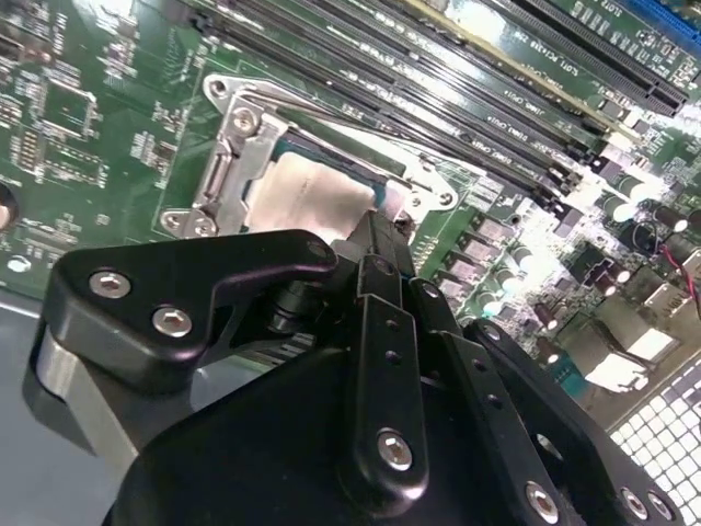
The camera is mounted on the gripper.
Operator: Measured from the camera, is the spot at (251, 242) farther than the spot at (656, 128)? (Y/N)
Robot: N.
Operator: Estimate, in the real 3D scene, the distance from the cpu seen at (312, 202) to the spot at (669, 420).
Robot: 17.1 centimetres.
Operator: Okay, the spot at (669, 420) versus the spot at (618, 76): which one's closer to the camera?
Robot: The spot at (618, 76).
